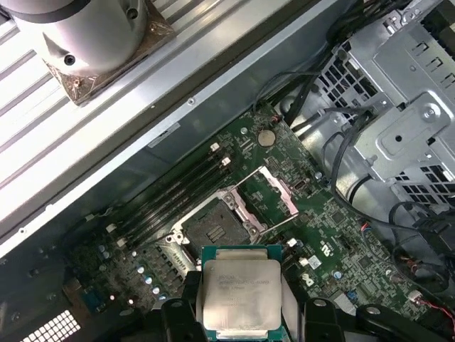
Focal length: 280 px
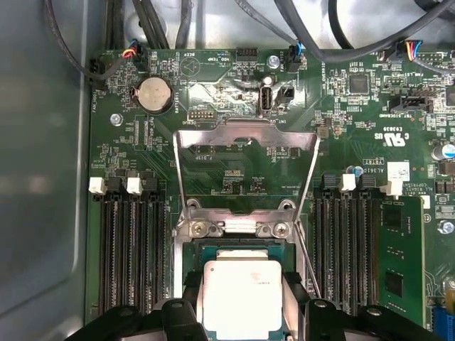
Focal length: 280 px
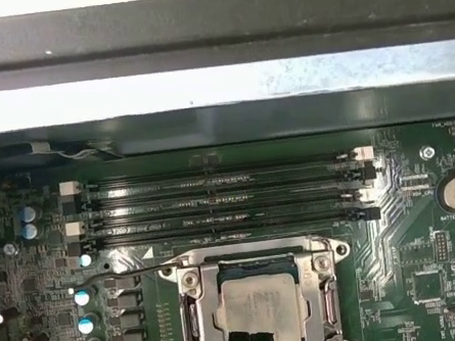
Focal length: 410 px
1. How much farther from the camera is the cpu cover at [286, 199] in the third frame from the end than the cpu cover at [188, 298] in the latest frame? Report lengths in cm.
11.2 cm.
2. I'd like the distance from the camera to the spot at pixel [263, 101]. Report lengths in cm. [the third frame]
7.1 cm.
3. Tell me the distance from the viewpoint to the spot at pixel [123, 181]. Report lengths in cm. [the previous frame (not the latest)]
16.7 cm.
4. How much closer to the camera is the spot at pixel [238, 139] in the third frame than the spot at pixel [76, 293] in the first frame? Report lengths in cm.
10.4 cm.
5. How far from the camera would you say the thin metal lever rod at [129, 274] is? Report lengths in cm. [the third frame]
21.1 cm.
